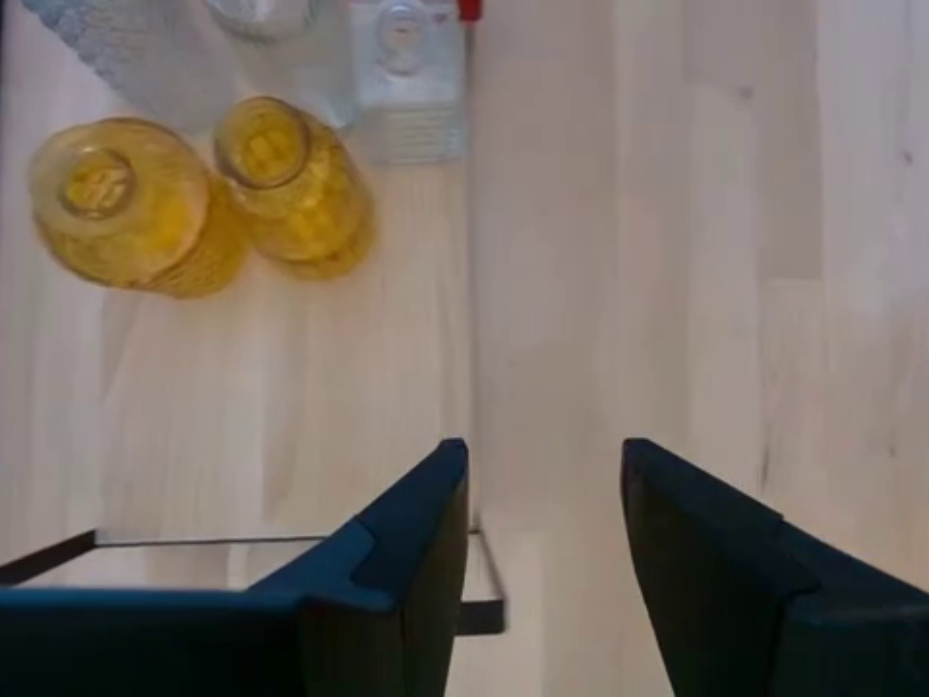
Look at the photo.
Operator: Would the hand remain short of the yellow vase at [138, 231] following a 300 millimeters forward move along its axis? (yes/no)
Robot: no
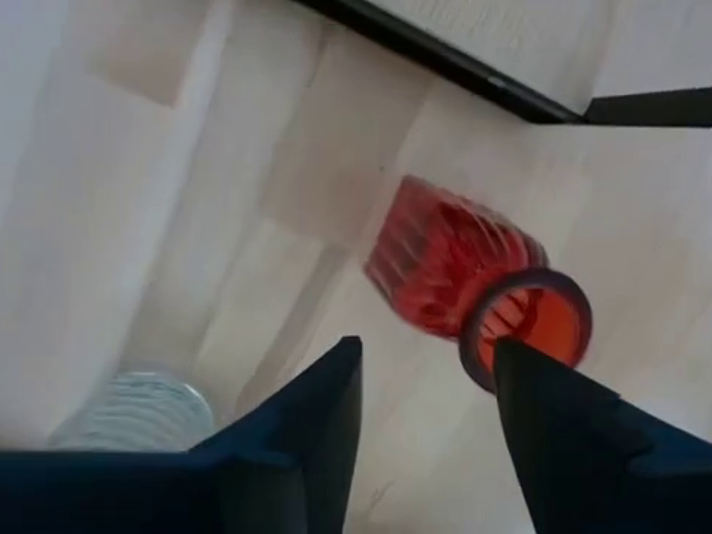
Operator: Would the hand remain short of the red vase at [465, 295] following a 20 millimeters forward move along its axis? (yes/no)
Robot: yes
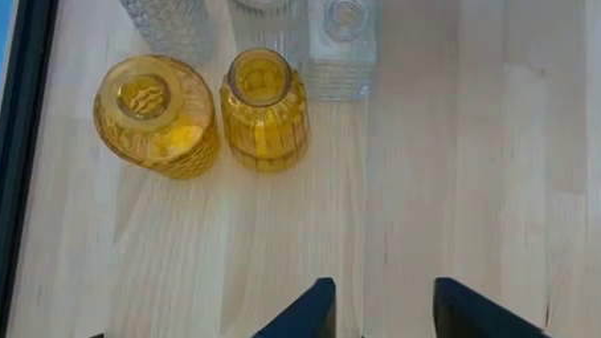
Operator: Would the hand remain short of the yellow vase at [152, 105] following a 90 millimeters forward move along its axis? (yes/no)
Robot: yes
